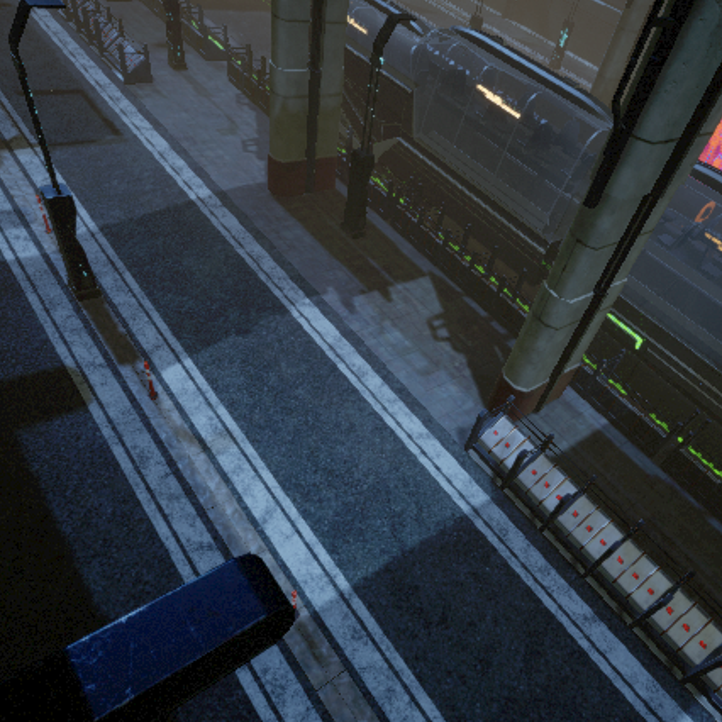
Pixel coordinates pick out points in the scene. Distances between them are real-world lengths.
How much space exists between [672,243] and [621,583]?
8.17 m

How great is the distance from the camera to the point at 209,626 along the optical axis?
155 inches

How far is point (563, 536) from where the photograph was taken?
402 inches

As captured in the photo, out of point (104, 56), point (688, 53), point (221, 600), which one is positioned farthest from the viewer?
point (104, 56)

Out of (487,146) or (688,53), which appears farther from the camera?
(487,146)

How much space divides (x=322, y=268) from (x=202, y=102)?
10.6 meters

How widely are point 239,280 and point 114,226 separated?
3794mm

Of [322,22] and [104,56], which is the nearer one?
[322,22]

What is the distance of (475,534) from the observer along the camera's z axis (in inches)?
403

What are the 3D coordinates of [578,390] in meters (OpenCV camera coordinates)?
(5.71, 0.79, 13.55)

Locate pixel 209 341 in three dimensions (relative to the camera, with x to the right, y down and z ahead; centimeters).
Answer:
(-341, -36, 1325)

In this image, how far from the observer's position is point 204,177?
731 inches

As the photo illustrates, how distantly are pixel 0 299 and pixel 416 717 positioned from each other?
1237 cm

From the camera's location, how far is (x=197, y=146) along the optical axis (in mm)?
19910

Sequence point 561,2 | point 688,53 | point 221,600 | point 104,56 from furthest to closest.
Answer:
point 561,2, point 104,56, point 688,53, point 221,600

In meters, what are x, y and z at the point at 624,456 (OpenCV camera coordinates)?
(6.37, 2.31, 12.21)

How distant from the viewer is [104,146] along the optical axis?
18933mm

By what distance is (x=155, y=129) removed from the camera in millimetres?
20278

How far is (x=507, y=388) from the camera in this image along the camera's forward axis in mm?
11857

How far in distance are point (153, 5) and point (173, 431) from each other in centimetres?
2487

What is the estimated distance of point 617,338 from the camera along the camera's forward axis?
1378 centimetres

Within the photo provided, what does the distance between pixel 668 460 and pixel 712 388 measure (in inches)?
78.2
